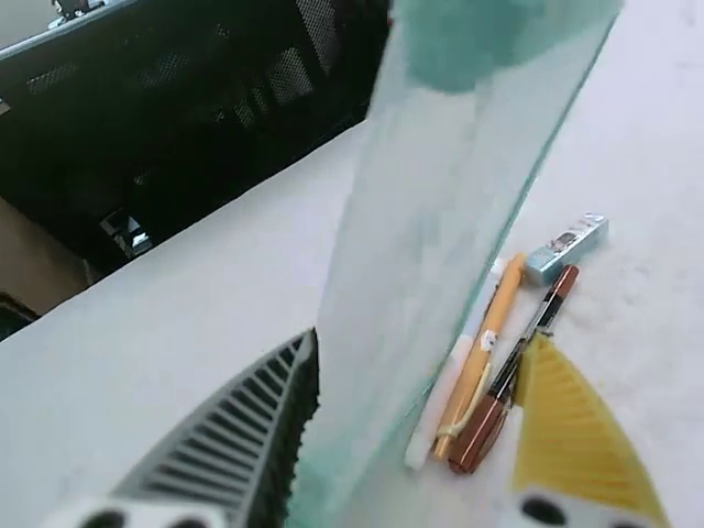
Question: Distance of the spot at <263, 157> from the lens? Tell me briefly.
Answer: 62.0 centimetres or so.

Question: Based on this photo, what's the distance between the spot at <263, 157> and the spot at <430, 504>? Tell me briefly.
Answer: ~47.4 centimetres

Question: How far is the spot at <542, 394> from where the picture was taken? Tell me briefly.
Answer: Roughly 11.0 centimetres from the viewpoint.

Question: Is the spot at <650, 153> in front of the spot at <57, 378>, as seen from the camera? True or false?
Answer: True.

